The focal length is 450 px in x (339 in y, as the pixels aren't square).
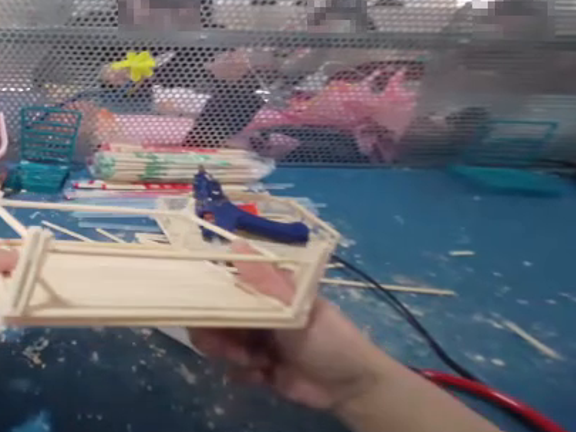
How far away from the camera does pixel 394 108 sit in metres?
0.882

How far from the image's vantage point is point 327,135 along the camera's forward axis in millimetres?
816

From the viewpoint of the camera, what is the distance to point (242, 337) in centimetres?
31.0

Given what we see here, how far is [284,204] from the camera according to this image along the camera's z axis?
1.983ft

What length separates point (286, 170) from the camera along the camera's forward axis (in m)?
0.788

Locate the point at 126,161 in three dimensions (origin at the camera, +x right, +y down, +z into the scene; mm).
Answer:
(-188, -91, 597)

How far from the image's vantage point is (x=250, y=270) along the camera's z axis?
0.277m

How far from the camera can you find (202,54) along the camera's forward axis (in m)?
0.973

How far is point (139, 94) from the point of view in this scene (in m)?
0.939

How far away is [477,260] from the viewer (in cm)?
64.2

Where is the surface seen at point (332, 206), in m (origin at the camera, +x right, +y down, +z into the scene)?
(0.051, -0.018, 0.703)
